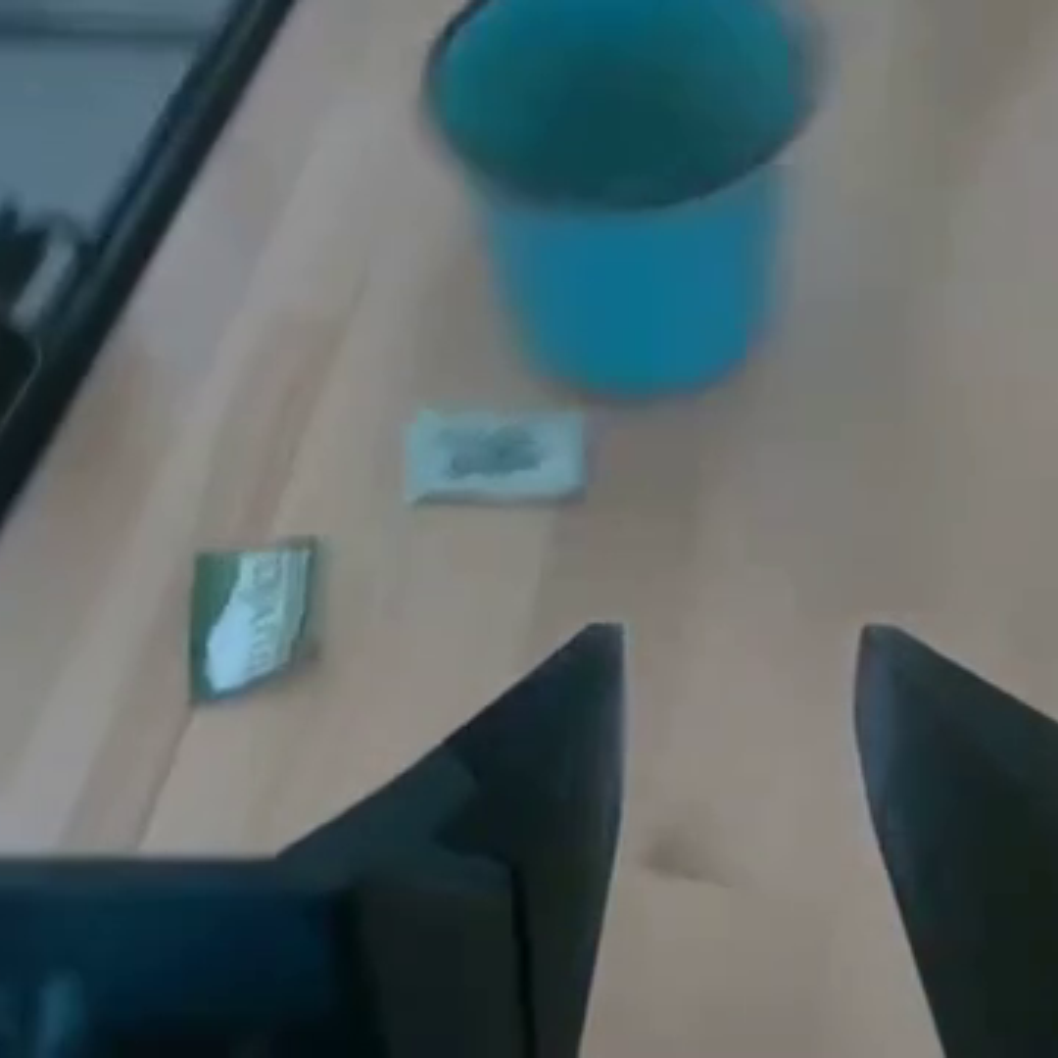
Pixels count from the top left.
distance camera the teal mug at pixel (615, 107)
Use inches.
Around 12.2 in
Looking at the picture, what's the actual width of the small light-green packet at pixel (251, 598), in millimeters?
Around 36 mm
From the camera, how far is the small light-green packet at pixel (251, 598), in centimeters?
Around 28.7 cm
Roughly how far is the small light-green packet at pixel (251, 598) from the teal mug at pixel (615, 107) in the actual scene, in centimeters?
Around 19.3 cm
